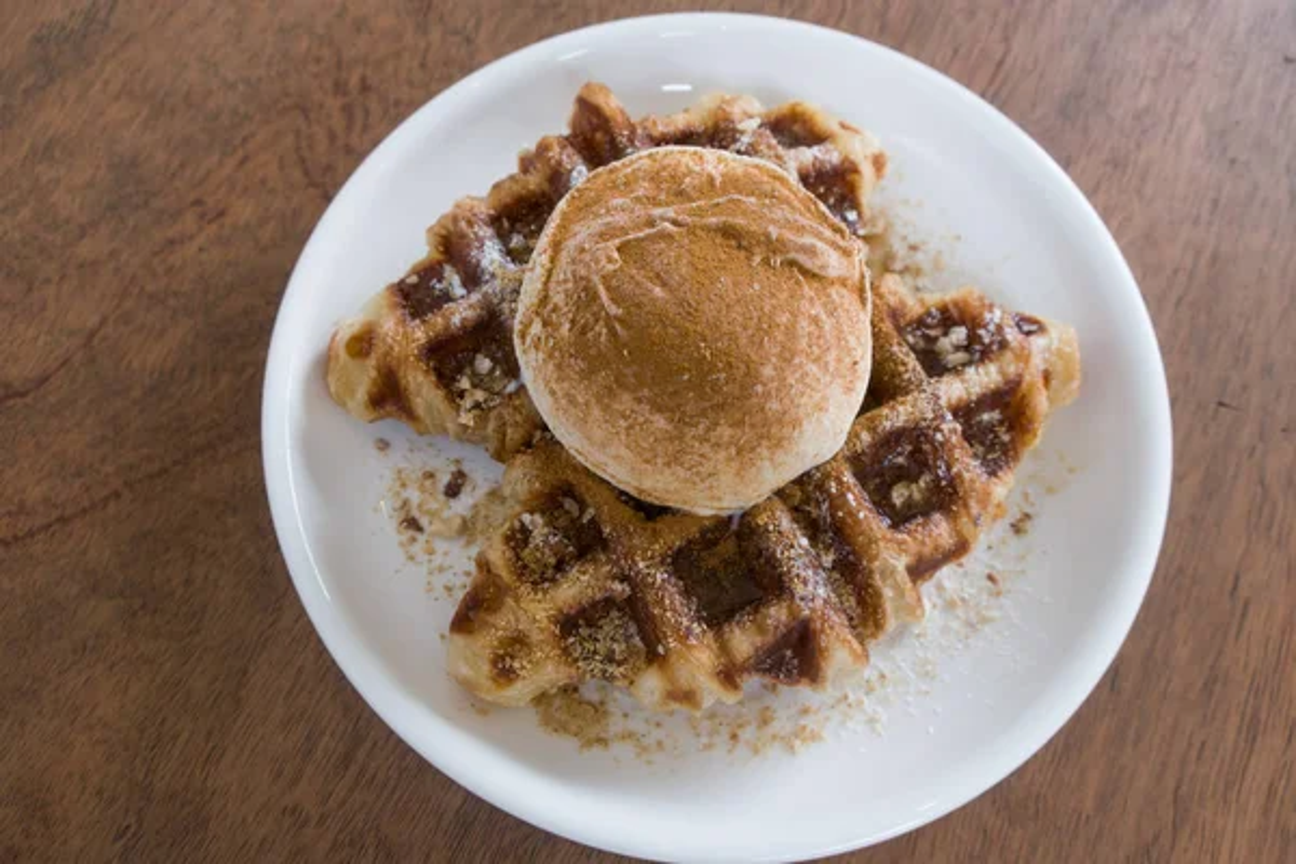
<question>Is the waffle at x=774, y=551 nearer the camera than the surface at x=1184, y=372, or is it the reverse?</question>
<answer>waffle at x=774, y=551</answer>
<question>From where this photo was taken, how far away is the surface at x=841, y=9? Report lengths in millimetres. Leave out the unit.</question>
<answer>423</answer>
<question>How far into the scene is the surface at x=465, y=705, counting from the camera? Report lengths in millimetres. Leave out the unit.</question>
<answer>335</answer>
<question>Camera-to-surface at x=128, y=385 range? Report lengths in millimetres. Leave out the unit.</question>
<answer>381</answer>
